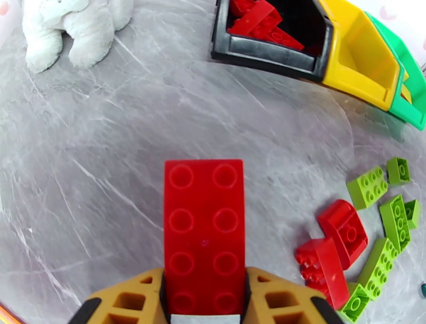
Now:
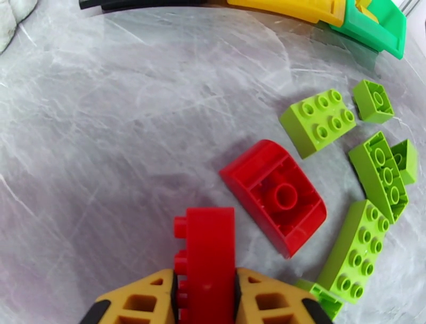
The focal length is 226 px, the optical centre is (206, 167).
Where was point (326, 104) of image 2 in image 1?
[374, 178]
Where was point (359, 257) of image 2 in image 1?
[380, 271]
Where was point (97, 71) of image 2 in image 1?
[232, 126]
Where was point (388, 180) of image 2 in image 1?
[400, 226]
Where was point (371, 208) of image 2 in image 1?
[389, 243]
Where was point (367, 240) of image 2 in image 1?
[385, 261]
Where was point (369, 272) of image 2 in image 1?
[384, 281]
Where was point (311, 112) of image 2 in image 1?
[367, 183]
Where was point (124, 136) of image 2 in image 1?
[261, 187]
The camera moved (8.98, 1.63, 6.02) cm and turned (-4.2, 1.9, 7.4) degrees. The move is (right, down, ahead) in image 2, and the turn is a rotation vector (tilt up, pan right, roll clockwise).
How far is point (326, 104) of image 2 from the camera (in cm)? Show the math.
Same point in image 1: (374, 178)
Lens distortion: too large to triangulate
Depth ≈ 12.5 cm
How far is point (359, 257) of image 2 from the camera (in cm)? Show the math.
Same point in image 1: (380, 271)
Lens distortion: too large to triangulate
Depth ≈ 10.2 cm
